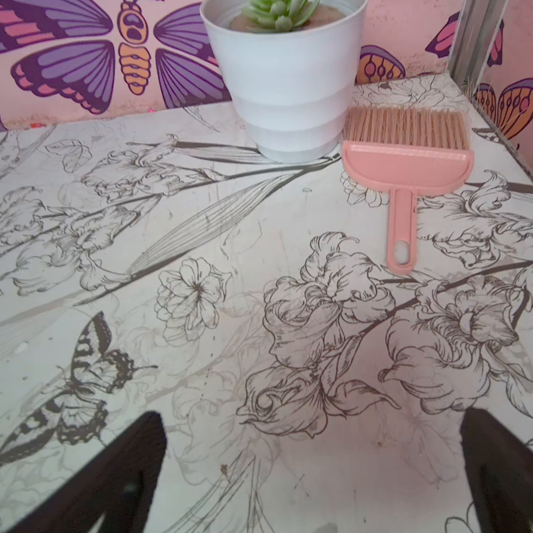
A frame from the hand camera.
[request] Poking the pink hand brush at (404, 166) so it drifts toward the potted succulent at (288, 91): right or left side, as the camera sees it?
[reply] right
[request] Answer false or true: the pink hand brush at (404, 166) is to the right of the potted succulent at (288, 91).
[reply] true
